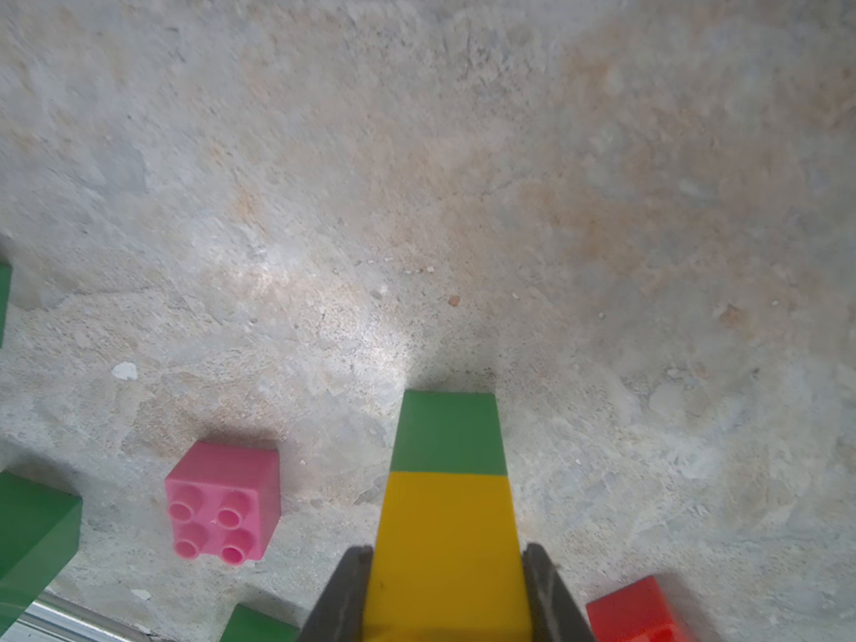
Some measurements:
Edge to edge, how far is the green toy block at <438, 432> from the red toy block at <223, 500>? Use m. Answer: 0.052 metres.
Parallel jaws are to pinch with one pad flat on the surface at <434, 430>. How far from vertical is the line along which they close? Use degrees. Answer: 87°.
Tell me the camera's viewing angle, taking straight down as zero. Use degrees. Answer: 25°.
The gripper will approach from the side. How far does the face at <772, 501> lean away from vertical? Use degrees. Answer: 90°.
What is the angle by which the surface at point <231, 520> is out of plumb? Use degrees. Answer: 83°.
